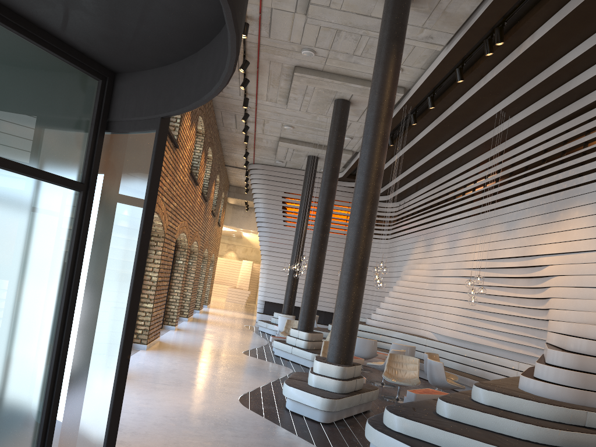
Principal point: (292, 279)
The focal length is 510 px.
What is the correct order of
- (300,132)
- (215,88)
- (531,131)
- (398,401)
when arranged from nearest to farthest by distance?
(215,88) < (398,401) < (531,131) < (300,132)

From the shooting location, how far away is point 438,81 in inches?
383

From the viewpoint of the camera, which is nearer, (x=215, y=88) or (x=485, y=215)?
(x=215, y=88)

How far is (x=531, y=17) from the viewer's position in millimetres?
7222

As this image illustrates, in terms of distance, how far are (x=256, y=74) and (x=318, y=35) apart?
250cm

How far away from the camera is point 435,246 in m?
13.9

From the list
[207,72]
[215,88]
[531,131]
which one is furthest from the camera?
[531,131]

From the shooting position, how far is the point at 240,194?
25897 mm

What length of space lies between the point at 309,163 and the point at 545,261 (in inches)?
383

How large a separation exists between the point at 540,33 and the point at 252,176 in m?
13.9

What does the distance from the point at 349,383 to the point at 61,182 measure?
16.5ft

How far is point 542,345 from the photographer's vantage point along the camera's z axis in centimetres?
957

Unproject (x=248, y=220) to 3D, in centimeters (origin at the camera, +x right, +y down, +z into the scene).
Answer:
(-278, -369, 3255)

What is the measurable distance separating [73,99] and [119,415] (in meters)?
1.73

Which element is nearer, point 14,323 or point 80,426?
point 14,323

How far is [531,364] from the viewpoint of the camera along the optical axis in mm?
10000

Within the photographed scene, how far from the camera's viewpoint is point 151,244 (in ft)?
32.2

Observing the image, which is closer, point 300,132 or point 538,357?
point 538,357

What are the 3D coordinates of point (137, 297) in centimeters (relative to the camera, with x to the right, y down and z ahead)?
(-83, 10, 275)

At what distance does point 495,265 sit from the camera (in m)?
10.4

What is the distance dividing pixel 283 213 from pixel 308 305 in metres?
9.09

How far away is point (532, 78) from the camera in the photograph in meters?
8.62

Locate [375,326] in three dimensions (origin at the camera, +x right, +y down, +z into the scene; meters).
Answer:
(2.39, 1.35, 14.69)
